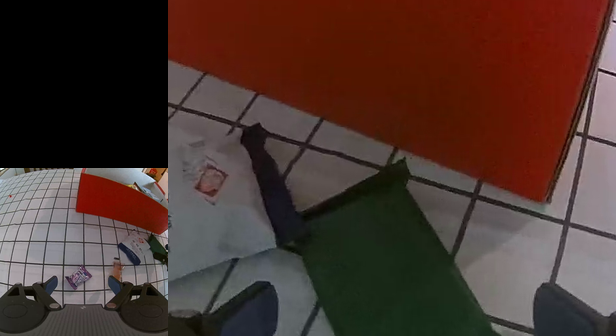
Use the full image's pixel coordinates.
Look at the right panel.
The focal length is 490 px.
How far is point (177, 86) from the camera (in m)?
0.237
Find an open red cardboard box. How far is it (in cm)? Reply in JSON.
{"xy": [353, 24], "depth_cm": 15.2}
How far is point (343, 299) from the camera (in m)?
0.165
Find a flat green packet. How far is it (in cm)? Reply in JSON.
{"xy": [399, 293], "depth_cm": 16.2}
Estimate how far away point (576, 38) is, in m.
0.119
